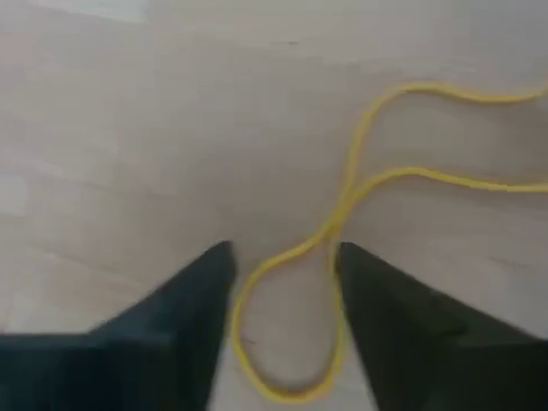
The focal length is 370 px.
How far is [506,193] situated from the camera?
0.327 feet

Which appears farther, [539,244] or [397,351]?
[539,244]

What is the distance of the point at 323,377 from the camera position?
0.303ft

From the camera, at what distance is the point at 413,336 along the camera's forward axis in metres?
0.069

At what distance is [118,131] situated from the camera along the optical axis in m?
0.079

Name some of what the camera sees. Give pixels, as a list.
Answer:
- yellow rubber band [341,210]

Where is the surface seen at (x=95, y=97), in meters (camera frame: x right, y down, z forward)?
(-0.039, -0.023, 0.078)

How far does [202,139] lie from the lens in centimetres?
8.2

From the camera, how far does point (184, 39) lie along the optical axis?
8.4 cm

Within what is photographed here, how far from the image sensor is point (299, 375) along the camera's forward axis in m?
0.091

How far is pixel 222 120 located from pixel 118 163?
25 millimetres

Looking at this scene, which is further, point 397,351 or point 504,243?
point 504,243

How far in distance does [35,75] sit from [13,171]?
2.1cm

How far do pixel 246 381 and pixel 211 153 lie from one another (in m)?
0.055

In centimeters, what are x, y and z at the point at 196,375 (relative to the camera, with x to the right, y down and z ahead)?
(-1.5, 3.2, 7.0)

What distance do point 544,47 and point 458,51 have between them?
23mm

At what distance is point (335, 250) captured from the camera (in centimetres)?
9.0
